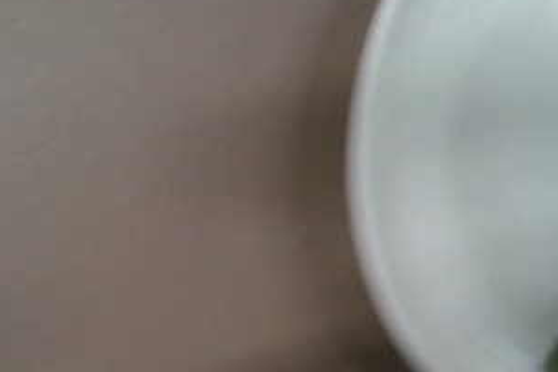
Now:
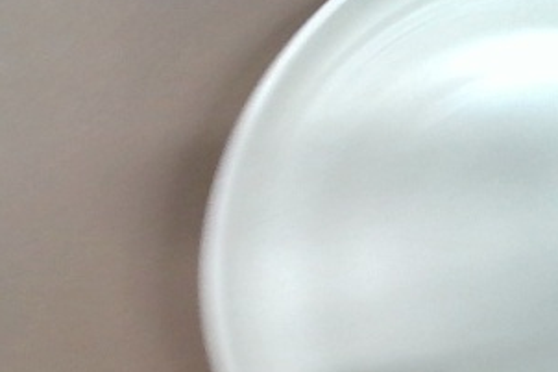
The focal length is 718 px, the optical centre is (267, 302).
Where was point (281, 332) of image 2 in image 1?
[428, 243]
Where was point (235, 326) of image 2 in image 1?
[384, 238]
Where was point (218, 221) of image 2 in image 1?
[362, 125]
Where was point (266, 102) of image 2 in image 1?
out of view
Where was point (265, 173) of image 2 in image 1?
[403, 71]
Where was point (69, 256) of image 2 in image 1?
[200, 186]
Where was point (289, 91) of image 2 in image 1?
out of view
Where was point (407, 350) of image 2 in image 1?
out of view
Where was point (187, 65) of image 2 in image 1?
out of view
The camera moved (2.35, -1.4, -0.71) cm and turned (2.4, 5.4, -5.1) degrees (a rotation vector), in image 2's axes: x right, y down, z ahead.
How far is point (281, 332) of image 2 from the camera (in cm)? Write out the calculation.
Match in image 1: (428, 243)
Lens distortion: small
Without the rotation = (428, 243) rotated by (-2.4, -5.4, 5.1) degrees = (361, 285)
Shift in x = 361 - 281 = 80 px
Pixels from centre = 361 - 267 = 94 px
Depth = (focal length * move right - pixels from centre * move ahead) / shift = (718 * 2.35 - 94 * (-0.71)) / 80 = (1687.3 - (-66.74)) / 80 = 1754.04 / 80 = 21.9 cm
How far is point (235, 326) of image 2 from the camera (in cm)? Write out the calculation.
Match in image 1: (384, 238)
Lens distortion: small
Without the rotation = (384, 238) rotated by (-2.4, -5.4, 5.1) degrees = (319, 276)
Shift in x = 319 - 235 = 84 px
Pixels from centre = 319 - 267 = 52 px
Depth = (focal length * move right - pixels from centre * move ahead) / shift = (718 * 2.35 - 52 * (-0.71)) / 84 = (1687.3 - (-36.92)) / 84 = 1724.22 / 84 = 20.5 cm
